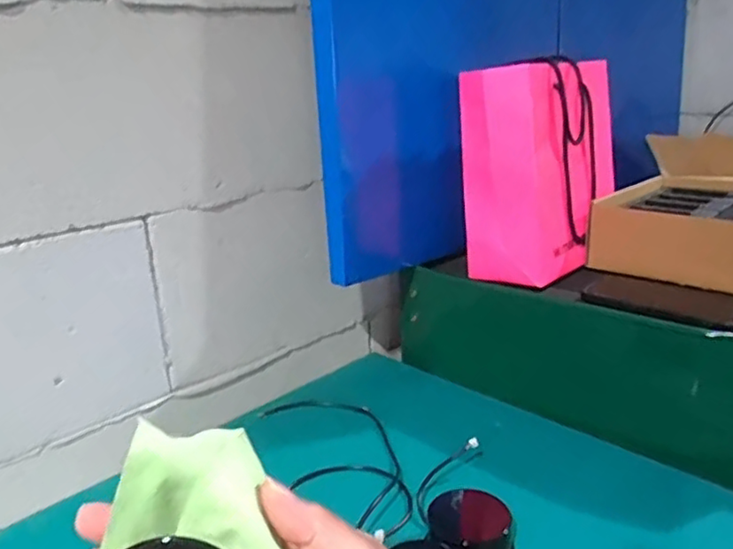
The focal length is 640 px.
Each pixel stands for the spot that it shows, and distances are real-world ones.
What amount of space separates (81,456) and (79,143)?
305 millimetres

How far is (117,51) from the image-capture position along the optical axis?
0.585m

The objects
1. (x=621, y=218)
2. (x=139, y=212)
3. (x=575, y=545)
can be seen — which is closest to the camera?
(x=575, y=545)

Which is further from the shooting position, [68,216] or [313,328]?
[313,328]

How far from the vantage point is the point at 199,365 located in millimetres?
715

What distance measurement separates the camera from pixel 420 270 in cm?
82.6

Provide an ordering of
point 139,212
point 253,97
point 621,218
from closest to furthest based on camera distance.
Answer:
point 139,212, point 253,97, point 621,218

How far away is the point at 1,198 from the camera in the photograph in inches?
21.40

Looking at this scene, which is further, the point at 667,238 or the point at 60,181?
the point at 667,238

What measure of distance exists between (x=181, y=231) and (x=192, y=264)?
3.8cm

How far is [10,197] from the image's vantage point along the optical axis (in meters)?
0.549

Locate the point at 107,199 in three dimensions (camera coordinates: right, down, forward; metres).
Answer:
(-0.245, -0.071, 0.609)

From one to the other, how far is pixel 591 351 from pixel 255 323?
15.17 inches

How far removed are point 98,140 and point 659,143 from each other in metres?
0.849

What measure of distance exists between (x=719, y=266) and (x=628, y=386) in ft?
0.615

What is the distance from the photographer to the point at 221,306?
72.0 cm

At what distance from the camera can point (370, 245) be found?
0.875 m

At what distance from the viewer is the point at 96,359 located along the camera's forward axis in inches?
24.87

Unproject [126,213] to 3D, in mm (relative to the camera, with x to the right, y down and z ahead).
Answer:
(-234, -59, 625)

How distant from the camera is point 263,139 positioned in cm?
72.7

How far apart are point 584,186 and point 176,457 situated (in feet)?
2.236

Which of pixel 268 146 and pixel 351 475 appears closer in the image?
pixel 351 475

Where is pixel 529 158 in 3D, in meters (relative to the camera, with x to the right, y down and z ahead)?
(0.185, -0.131, 0.728)
